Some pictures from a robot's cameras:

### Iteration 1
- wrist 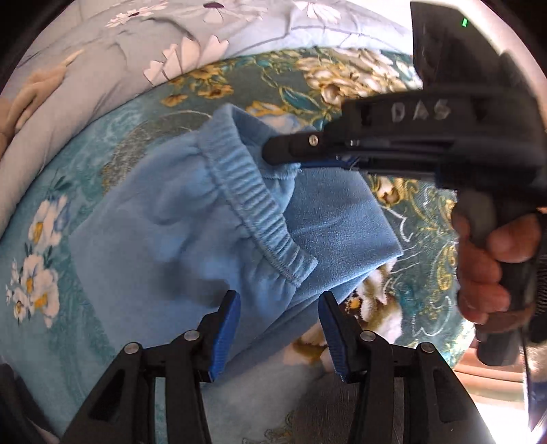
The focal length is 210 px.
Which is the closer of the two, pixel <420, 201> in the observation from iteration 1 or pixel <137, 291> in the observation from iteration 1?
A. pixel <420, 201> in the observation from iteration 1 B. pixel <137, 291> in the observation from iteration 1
B

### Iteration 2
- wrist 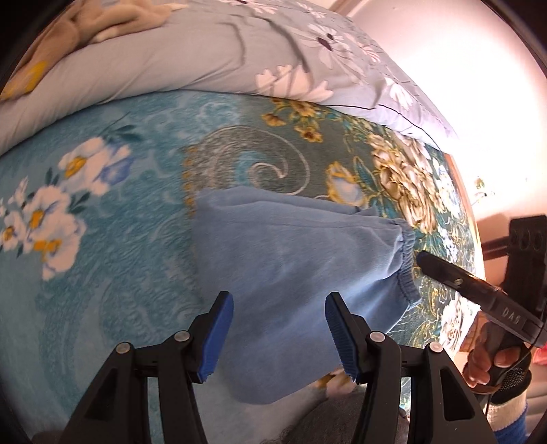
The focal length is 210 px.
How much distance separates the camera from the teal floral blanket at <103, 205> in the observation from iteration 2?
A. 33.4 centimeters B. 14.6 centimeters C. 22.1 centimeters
B
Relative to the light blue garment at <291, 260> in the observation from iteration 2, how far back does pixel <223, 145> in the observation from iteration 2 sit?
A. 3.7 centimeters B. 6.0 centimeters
A
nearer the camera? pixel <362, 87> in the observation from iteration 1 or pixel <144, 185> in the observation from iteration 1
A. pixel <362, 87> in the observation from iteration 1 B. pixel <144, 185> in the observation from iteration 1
B
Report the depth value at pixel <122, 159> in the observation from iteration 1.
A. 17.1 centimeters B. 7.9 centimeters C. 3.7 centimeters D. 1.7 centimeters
A
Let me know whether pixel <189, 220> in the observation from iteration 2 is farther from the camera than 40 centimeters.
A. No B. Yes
A
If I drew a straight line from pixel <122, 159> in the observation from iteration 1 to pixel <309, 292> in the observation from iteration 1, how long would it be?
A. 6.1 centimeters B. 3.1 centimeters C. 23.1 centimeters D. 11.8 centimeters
C
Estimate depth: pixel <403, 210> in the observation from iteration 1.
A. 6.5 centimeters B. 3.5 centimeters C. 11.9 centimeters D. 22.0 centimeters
D
